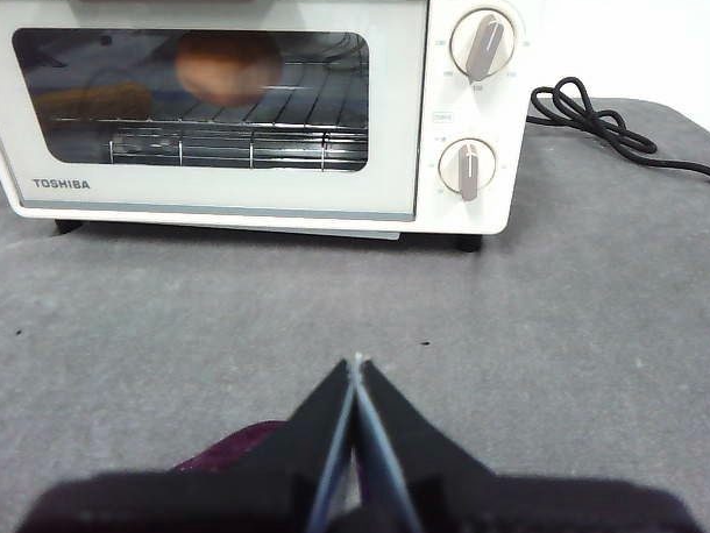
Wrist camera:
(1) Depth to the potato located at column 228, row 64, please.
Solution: Maybe 32.8 centimetres.
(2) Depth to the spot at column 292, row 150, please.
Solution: Maybe 35.7 centimetres.
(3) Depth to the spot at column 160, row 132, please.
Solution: Maybe 35.6 centimetres.
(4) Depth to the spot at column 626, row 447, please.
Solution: Maybe 25.4 centimetres.
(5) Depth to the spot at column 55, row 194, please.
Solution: Maybe 38.3 centimetres.
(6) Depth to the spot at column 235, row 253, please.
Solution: Maybe 40.0 centimetres.
